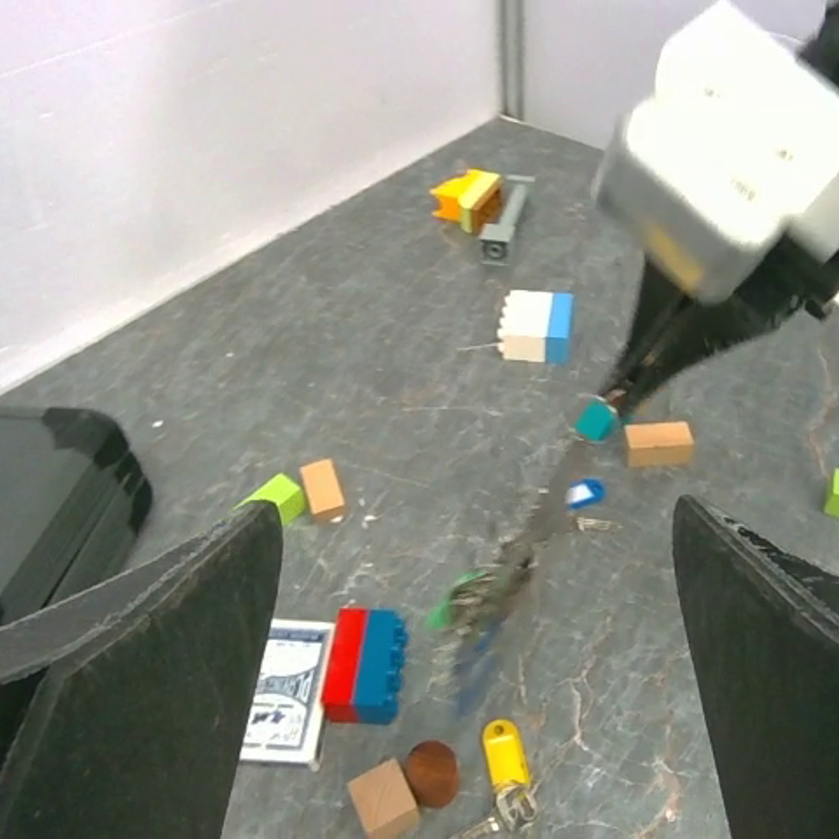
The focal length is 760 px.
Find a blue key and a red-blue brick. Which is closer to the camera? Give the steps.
Blue key: at (586, 492), depth: about 58.6 cm
Red-blue brick: at (364, 665), depth: about 46.4 cm
Comparison: 46.4 < 58.6
Closer: red-blue brick
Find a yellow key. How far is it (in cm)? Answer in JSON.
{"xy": [507, 755], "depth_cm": 45.0}
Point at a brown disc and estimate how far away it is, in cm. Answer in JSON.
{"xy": [430, 769], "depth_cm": 42.2}
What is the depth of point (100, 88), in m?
0.670
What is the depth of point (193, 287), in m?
0.793
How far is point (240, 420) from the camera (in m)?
0.656
